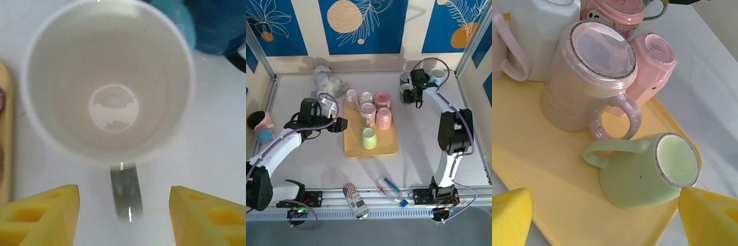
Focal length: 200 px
1. how far to the pale green mug at 648,171 from the fingertips
Use centimetres.
11.6 centimeters
2. Determine the left-right offset of the yellow tray at 515,153 from the fingertips. Use centimetres.
left by 10.4 centimeters
3. Give the along-axis distance from the fingertip plane to the yellow tray at 515,153. Use centimetres.
12.4 centimeters
